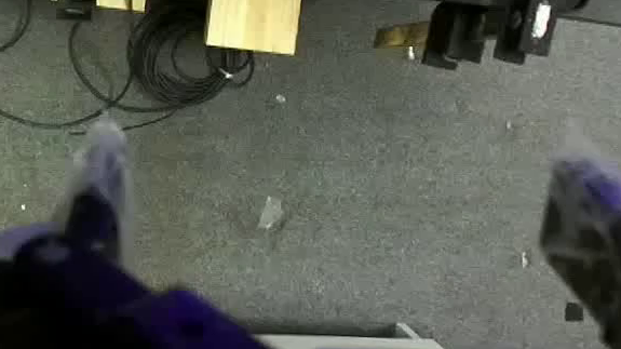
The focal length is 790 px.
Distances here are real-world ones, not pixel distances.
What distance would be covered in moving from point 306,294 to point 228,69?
34.4 cm

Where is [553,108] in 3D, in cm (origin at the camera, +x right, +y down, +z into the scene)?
(34.8, -9.9, 123.4)

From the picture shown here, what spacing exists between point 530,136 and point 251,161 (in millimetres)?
418

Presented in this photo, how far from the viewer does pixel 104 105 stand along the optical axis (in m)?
1.038

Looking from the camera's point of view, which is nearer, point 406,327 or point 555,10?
point 555,10

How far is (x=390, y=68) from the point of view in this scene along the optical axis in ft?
3.779

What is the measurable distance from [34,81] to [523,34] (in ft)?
2.521

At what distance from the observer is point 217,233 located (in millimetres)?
1118

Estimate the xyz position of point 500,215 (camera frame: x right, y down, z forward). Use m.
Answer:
(0.271, 0.057, 1.236)

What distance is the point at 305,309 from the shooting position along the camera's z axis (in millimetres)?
1172

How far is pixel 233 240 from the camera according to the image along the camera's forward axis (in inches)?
44.34

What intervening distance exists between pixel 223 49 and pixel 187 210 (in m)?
0.229

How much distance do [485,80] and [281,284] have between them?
0.416 meters

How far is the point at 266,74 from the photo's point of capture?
110.1cm

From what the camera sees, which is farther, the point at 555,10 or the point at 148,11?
the point at 148,11

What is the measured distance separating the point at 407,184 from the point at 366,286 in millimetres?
160

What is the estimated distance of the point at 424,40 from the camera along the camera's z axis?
50.2 centimetres

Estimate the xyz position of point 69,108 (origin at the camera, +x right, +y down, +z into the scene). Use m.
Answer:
(-0.322, -0.087, 1.025)

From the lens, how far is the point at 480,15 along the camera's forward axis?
0.437 m

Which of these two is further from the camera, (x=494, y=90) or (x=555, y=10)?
(x=494, y=90)

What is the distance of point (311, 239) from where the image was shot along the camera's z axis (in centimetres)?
115.9
